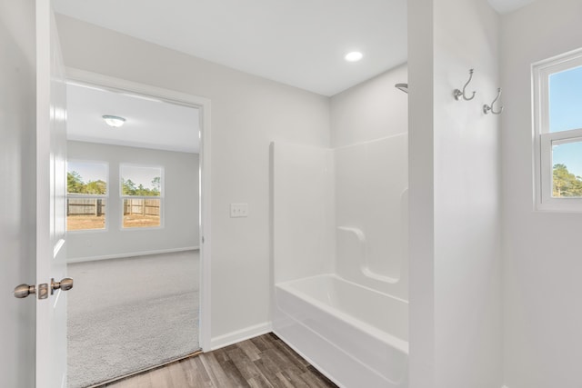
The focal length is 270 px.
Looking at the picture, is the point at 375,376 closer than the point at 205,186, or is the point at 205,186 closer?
the point at 375,376

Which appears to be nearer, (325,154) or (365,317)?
(365,317)

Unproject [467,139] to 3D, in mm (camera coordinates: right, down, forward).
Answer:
(942, -290, 1412)

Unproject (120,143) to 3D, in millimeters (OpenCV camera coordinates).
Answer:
(-3643, -1088, 5668)

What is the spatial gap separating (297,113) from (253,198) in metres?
1.03

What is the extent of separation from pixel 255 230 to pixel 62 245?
1.38m

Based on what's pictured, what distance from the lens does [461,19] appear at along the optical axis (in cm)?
138

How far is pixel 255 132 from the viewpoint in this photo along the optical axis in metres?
2.47

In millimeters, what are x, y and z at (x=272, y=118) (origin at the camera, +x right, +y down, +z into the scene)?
(-182, -736, 2588)

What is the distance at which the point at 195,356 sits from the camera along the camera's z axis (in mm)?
2094

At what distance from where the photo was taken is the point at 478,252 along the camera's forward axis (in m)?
1.49

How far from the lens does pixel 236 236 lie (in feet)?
7.72

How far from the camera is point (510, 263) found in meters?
1.66

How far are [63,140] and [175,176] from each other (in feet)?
17.1

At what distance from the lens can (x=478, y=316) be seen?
1485mm

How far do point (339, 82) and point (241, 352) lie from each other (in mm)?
2603

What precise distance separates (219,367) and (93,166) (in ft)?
17.7

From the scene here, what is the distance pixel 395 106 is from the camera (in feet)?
7.66

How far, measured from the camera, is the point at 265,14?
5.61 feet

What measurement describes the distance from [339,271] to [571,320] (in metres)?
1.71

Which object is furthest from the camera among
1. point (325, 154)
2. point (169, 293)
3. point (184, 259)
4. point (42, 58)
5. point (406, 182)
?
point (184, 259)

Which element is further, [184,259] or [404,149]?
[184,259]

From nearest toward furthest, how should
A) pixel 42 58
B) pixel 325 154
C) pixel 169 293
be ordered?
pixel 42 58
pixel 325 154
pixel 169 293
